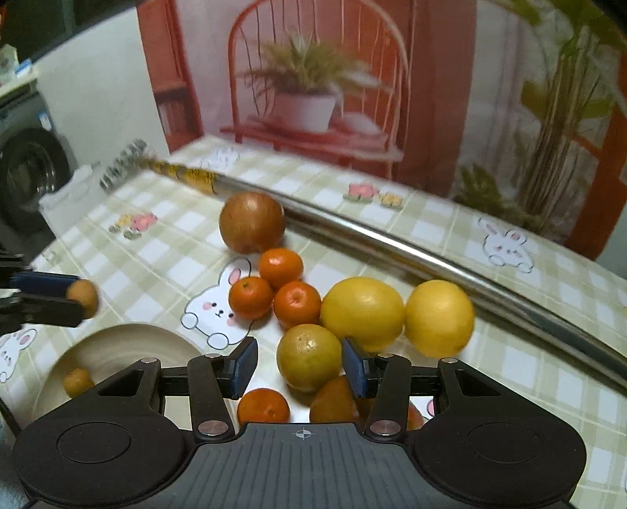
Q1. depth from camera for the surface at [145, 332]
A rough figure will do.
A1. Approximately 215 mm

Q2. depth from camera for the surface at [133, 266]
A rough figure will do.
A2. Approximately 306 mm

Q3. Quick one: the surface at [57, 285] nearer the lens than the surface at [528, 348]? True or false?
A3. True

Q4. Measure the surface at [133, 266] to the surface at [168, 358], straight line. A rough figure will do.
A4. Approximately 150 mm

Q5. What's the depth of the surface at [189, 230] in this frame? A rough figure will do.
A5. Approximately 341 mm

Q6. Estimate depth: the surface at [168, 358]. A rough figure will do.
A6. Approximately 214 mm

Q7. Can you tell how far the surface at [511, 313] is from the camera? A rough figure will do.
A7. Approximately 206 mm

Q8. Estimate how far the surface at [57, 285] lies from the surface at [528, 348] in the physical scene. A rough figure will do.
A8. Approximately 384 mm

